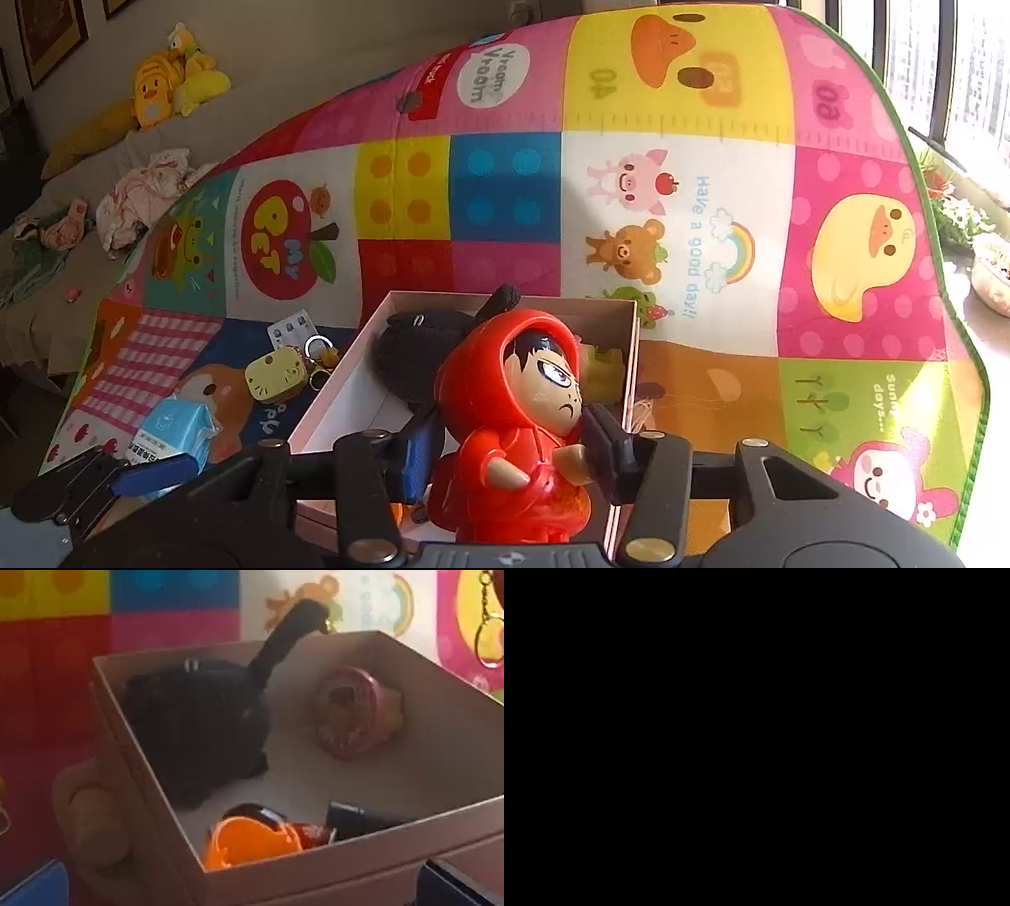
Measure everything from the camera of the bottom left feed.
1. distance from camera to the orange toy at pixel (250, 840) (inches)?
9.9 in.
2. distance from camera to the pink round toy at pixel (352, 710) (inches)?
14.6 in.
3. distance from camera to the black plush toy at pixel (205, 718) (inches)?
12.1 in.
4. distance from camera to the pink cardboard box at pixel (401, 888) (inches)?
8.6 in.
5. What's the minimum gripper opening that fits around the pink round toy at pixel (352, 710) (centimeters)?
5.9 cm.
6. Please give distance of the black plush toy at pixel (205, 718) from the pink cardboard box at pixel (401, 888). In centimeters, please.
13.5 cm.
